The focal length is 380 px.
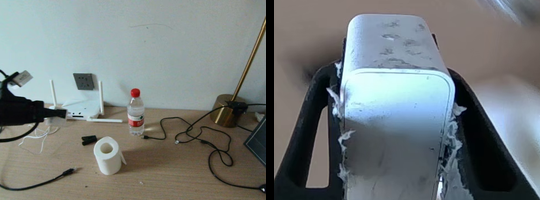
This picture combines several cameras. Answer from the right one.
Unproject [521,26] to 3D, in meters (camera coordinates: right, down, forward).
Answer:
(0.118, -0.078, 0.413)

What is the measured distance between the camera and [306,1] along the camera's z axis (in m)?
0.31

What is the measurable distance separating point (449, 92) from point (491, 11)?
318 mm

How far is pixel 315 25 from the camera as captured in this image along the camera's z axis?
0.31m

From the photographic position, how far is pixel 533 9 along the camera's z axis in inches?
16.70

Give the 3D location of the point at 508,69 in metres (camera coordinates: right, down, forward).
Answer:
(0.100, -0.031, 0.395)

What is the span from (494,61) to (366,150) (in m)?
0.30

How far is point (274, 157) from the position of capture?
28.3cm

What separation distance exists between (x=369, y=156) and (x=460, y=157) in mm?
27

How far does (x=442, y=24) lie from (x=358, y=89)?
283 mm

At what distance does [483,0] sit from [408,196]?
0.32 metres

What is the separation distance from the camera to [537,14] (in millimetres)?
426

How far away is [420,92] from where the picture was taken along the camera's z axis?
100mm

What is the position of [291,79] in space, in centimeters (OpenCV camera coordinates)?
(-9.5, -1.7, 29.5)

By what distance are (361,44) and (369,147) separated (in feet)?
0.10

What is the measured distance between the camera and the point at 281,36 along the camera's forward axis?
0.30m

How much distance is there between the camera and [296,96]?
11.65 inches

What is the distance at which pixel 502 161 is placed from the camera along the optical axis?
0.09 m
